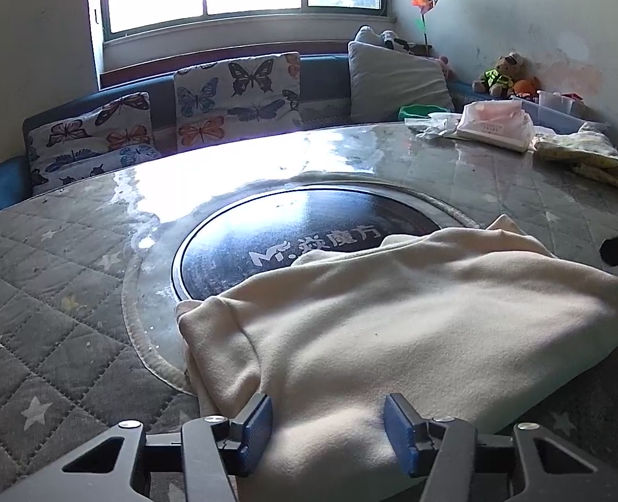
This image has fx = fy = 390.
1. In terms of distance from the camera, by what margin does pixel (83, 177) exceed pixel (436, 182) (cm)? A rough figure will do. Number only.
96
2. Does pixel (43, 381) or pixel (596, 418) sit farther from the camera?
pixel (43, 381)
3. Calculate the distance from pixel (66, 204) to pixel (436, 182). Answer in cm. A rough figure will do. Number only.
47
4. Depth estimate for pixel (563, 404), please. Answer in cm. A rough figure will do. Number only.
17
5. the depth at pixel (66, 204) (cm)? A rough figure will do. Number only.
45
